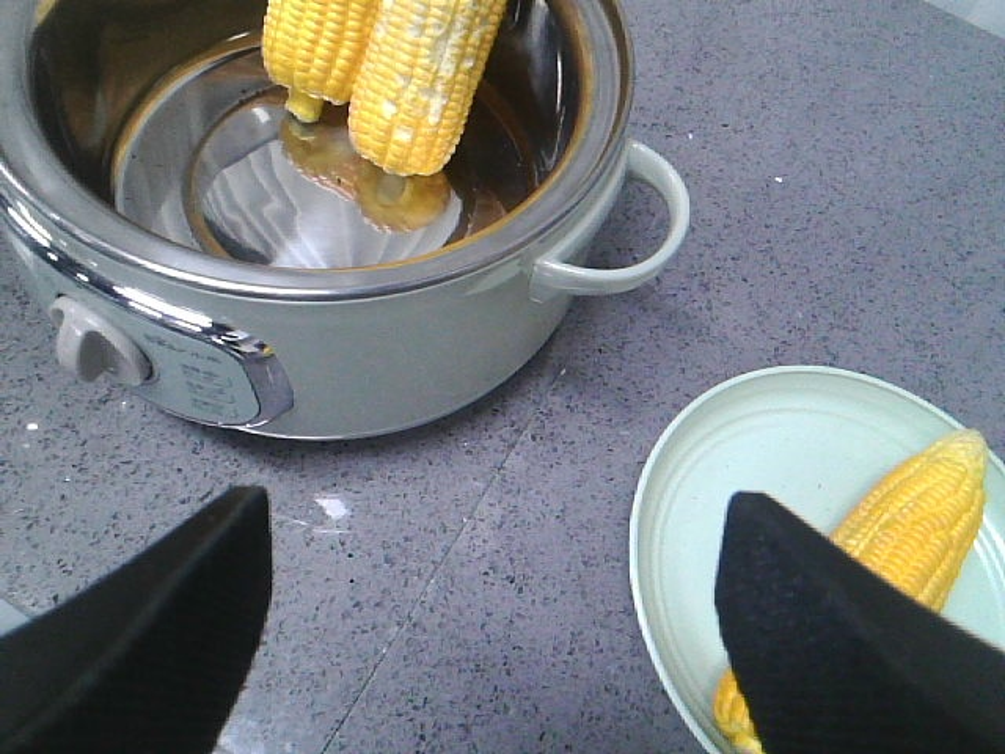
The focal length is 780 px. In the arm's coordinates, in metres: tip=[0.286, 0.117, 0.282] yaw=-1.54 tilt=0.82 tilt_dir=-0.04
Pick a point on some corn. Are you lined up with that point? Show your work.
Corn: pixel (427, 51)
Where the gripper would land, going straight down: (444, 662)
Gap right in the picture ~ -0.021 m
Gap up in the picture ~ 0.216 m
Picture right, in the arm's axes = (cos(yaw), sin(yaw)) = (cos(-1.54), sin(-1.54)) = (0.031, -1.000)
Picture up, in the arm's axes = (-sin(yaw), cos(yaw)) = (1.000, 0.031)
Move = gap right * picture right + gap up * picture up = -0.021 * (0.031, -1.000) + 0.216 * (1.000, 0.031) = (0.215, 0.028) m
Goal = tip + move = (0.286, 0.117) + (0.215, 0.028) = (0.501, 0.145) m
Length of the move = sqrt(0.215**2 + 0.028**2) = 0.217 m
Lined up (within 0.02 m)? 0.217 >= 0.02, so no
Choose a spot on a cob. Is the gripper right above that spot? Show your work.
Cob: pixel (311, 38)
Where the gripper would land, going straight down: (444, 662)
Gap right in the picture ~ -0.069 m
Gap up in the picture ~ 0.229 m
Picture right, in the arm's axes = (cos(yaw), sin(yaw)) = (cos(-1.54), sin(-1.54)) = (0.031, -1.000)
Picture up, in the arm's axes = (-sin(yaw), cos(yaw)) = (1.000, 0.031)
Move = gap right * picture right + gap up * picture up = -0.069 * (0.031, -1.000) + 0.229 * (1.000, 0.031) = (0.227, 0.076) m
Goal = tip + move = (0.286, 0.117) + (0.227, 0.076) = (0.513, 0.193) m
Length of the move = sqrt(0.227**2 + 0.076**2) = 0.239 m
Lined up (within 0.02 m)? 0.239 >= 0.02, so no
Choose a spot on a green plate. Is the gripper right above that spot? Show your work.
Green plate: pixel (807, 435)
Where the gripper would land, going straight down: (444, 662)
Gap right in the picture ~ 0.170 m
Gap up in the picture ~ 0.105 m
Picture right, in the arm's axes = (cos(yaw), sin(yaw)) = (cos(-1.54), sin(-1.54)) = (0.031, -1.000)
Picture up, in the arm's axes = (-sin(yaw), cos(yaw)) = (1.000, 0.031)
Move = gap right * picture right + gap up * picture up = 0.170 * (0.031, -1.000) + 0.105 * (1.000, 0.031) = (0.110, -0.167) m
Goal = tip + move = (0.286, 0.117) + (0.110, -0.167) = (0.396, -0.050) m
Length of the move = sqrt(0.110**2 + (-0.167)**2) = 0.200 m
Lined up (within 0.02 m)? 0.200 >= 0.02, so no
